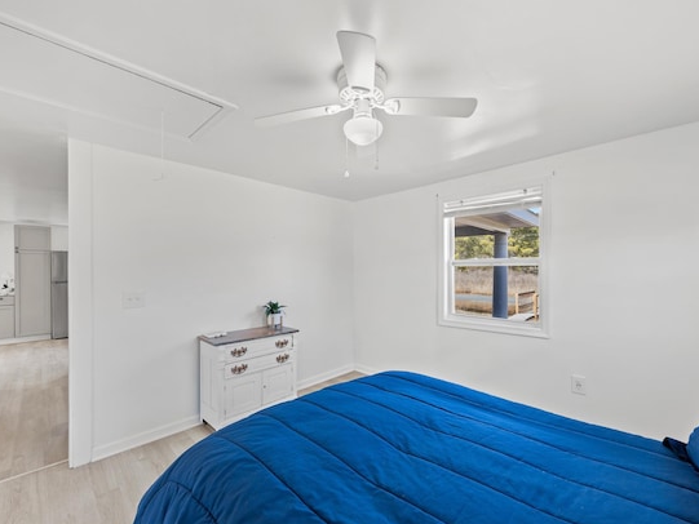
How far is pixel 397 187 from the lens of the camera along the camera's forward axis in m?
3.79

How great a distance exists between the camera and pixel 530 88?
5.73 feet

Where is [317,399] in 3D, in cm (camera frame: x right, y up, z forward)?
(-16, -69, 169)

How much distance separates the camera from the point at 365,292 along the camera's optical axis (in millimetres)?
4347

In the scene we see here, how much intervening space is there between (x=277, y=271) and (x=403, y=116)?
2190mm

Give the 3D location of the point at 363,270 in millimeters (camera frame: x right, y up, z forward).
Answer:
(189, -111, 4374)

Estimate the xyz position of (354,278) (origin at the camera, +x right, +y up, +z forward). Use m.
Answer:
(0.07, -0.22, 4.49)

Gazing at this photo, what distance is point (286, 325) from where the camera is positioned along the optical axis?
12.2 ft

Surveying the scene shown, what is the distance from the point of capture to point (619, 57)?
1482mm

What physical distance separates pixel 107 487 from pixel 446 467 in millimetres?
2242

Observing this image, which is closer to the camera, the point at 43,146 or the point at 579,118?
the point at 579,118

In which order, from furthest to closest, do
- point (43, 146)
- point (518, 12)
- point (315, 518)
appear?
point (43, 146)
point (518, 12)
point (315, 518)

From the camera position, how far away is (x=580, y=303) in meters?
2.63

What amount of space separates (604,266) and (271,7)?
2.75m

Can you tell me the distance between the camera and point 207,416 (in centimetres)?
294

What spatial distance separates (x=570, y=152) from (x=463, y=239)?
48.3 inches

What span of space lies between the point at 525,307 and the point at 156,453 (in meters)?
3.30

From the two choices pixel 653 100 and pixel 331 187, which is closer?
pixel 653 100

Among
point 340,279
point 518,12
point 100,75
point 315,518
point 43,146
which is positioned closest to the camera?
point 315,518

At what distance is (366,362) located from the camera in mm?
4317

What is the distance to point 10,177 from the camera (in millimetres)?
3452

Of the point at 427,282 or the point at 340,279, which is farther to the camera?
the point at 340,279

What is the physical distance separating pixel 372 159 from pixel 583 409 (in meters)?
2.64
